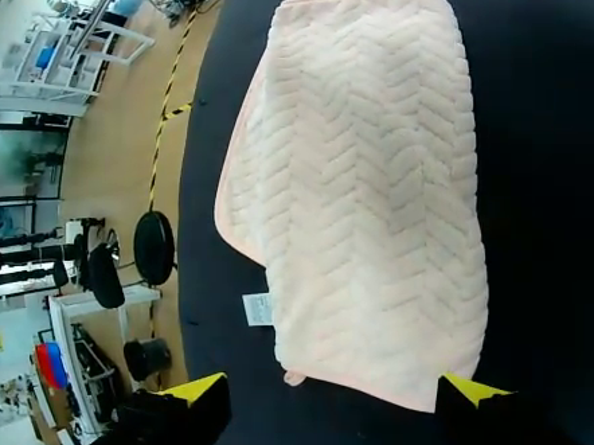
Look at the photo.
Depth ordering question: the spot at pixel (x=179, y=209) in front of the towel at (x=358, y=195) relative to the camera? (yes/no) no
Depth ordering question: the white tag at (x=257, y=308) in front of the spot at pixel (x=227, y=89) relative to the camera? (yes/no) yes
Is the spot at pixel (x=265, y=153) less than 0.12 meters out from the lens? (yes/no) no
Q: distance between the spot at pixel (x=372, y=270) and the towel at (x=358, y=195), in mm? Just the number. 51
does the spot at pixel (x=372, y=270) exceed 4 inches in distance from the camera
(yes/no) yes
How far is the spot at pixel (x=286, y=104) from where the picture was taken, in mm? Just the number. 229
